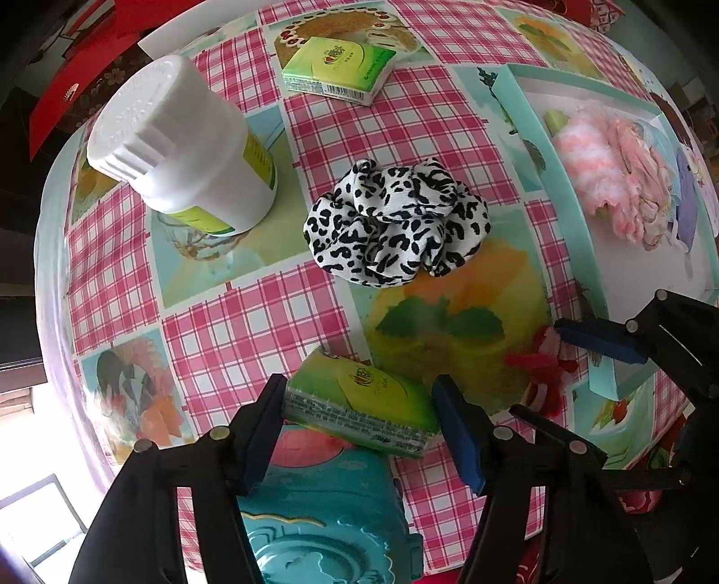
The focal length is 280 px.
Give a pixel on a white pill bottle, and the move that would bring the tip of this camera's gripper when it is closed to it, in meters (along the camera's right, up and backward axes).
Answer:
(184, 148), offset (-0.057, 0.088, 0.064)

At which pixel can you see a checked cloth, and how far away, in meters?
(252, 324), 0.145 meters

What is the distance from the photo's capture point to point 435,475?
0.143 meters

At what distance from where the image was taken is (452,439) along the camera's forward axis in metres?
0.087

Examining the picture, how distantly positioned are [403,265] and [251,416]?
8.4cm

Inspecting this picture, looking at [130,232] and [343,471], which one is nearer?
[343,471]

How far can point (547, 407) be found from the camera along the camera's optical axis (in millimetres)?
113

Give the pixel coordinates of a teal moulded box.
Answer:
(324,521)

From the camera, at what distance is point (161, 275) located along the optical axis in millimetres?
147

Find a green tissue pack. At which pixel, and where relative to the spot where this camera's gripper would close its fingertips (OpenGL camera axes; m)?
[360, 411], offset (0.001, -0.003, 0.034)

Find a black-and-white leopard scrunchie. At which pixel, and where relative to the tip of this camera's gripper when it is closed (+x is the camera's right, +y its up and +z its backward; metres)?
(396, 225), offset (0.016, 0.071, 0.016)

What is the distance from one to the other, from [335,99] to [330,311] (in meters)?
0.138

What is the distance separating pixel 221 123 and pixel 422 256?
96 mm

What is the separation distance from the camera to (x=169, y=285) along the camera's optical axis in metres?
0.147

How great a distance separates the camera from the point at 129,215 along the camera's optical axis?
146mm

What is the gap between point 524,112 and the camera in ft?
0.365

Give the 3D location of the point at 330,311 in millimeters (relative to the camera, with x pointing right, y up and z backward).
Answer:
(-15, -1, -142)

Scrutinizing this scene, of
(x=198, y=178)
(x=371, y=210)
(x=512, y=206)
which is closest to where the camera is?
(x=198, y=178)

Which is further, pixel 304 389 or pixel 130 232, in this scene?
pixel 130 232

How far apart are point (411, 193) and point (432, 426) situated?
91 millimetres

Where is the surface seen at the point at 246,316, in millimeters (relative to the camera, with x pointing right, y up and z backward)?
(-62, -4, -145)

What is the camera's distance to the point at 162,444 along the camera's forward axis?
0.478 ft
